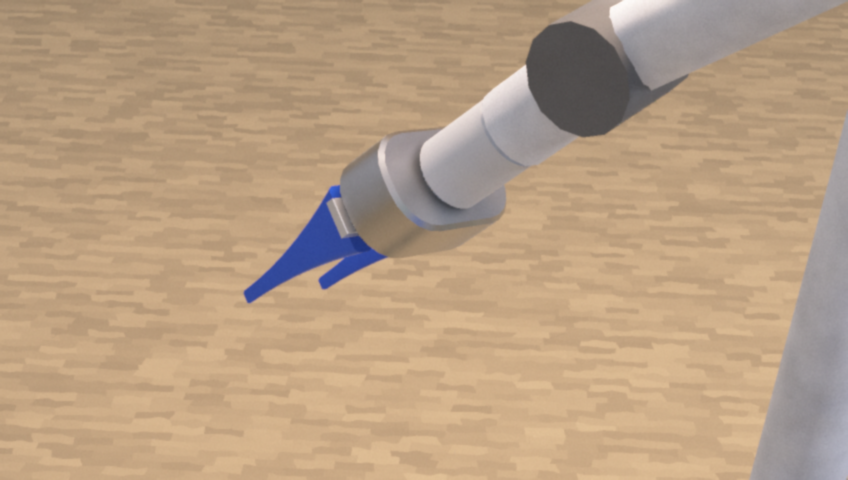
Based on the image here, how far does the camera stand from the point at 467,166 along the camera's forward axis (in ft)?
3.148

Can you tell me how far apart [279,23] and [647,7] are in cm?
106.9

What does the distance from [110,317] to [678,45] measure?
2.242ft

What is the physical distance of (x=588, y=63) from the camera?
0.886m

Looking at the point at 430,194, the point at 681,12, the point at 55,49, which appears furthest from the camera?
the point at 55,49

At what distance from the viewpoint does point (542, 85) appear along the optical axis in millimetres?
908

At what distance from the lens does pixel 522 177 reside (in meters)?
1.641

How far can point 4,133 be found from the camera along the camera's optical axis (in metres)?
1.670

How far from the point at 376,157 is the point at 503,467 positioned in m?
0.378

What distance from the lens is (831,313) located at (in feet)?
2.750

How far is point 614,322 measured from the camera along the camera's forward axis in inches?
56.93

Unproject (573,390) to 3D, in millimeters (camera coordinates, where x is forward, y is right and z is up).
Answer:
(1365, 108, -109)

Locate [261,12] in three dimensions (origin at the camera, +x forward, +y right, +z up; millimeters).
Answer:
(1920, -166, 232)

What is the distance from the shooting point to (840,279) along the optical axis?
828mm

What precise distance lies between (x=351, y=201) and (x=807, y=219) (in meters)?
0.716

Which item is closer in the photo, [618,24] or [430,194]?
[618,24]

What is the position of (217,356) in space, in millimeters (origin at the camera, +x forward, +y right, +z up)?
(1383, -152, -86)

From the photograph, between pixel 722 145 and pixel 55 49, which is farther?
pixel 55 49

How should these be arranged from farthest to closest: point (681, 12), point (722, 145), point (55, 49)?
point (55, 49) → point (722, 145) → point (681, 12)

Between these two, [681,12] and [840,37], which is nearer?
[681,12]

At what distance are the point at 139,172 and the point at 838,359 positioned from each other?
89.0 centimetres

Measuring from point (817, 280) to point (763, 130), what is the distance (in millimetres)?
918

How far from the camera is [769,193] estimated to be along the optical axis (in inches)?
64.36
